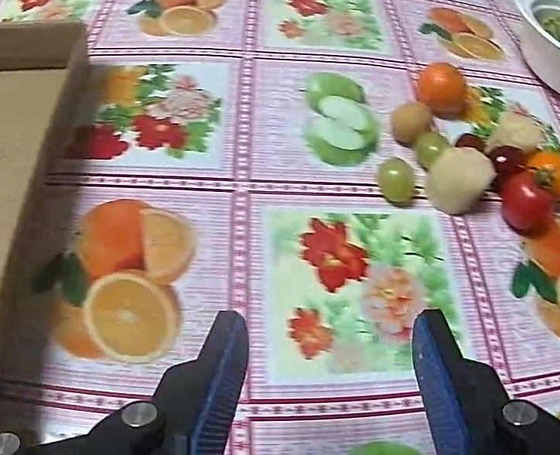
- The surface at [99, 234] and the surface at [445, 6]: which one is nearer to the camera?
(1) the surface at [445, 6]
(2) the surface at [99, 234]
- (2) the surface at [99, 234]
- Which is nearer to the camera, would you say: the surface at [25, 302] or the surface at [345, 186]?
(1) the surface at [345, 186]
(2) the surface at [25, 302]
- (2) the surface at [25, 302]
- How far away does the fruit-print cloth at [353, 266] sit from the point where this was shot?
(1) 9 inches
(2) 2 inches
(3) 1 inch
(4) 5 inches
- (1) 9 inches
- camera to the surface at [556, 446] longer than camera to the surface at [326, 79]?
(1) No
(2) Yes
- (1) No
